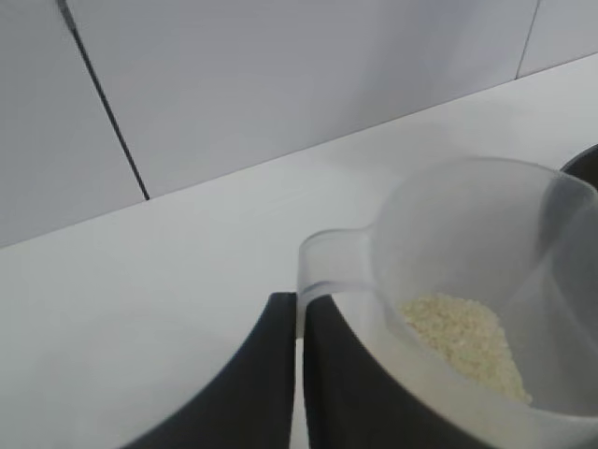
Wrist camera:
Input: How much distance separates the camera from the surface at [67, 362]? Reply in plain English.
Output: Relative to the camera, the surface at [67, 362] sits at a depth of 310 millimeters.
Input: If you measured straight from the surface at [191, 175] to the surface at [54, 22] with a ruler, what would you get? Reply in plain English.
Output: The Euclidean distance from the surface at [191, 175] to the surface at [54, 22] measures 158 millimeters.
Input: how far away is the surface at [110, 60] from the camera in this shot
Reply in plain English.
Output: The distance from the camera to the surface at [110, 60] is 325 millimeters.
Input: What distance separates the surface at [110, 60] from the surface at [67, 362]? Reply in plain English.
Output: Straight-line distance, the surface at [110, 60] to the surface at [67, 362]: 201 millimeters.
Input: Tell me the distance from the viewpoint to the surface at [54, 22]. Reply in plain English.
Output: From where the picture was taken, the surface at [54, 22] is about 296 millimeters away.
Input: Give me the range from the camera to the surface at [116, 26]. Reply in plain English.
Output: From where the picture was taken, the surface at [116, 26] is about 311 millimeters away.
